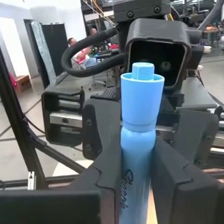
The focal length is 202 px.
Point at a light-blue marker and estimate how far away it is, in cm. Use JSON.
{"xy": [135, 156], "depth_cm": 9.2}
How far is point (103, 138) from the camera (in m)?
0.148
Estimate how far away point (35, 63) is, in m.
5.626
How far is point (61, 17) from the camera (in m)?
5.609
